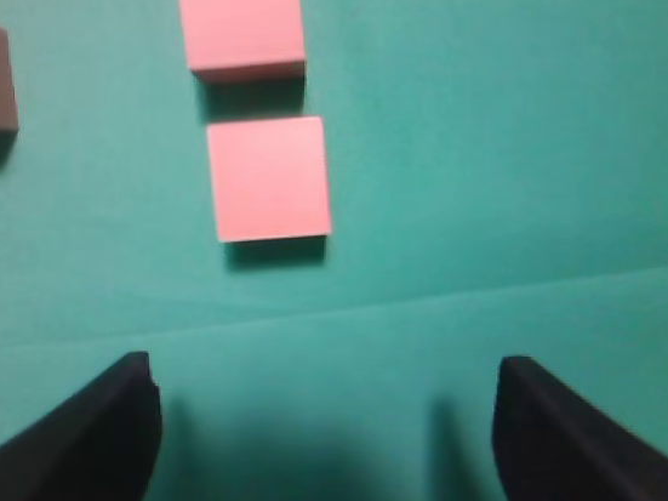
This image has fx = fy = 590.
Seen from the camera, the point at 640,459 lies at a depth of 83mm.
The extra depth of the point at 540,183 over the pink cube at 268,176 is 34mm.
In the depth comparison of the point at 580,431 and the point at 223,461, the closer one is the point at 580,431.
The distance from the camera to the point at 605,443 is 86mm.
